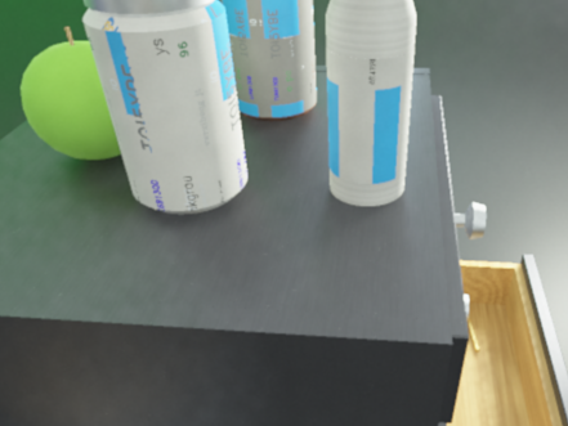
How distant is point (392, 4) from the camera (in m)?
0.270

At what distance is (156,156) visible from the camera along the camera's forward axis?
30.6 centimetres

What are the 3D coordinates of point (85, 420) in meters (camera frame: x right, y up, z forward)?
(-0.110, -0.116, 0.307)

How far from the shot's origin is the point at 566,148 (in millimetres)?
968

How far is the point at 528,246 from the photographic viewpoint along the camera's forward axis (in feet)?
2.406

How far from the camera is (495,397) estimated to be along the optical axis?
1.661ft

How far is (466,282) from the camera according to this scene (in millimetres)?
607

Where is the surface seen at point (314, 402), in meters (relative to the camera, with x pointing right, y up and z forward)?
(0.016, -0.095, 0.265)

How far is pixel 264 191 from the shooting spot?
1.143ft

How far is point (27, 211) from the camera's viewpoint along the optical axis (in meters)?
0.346

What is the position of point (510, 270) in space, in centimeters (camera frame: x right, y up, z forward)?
(25.7, -6.5, 58.7)

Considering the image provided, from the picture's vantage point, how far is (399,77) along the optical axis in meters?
0.288
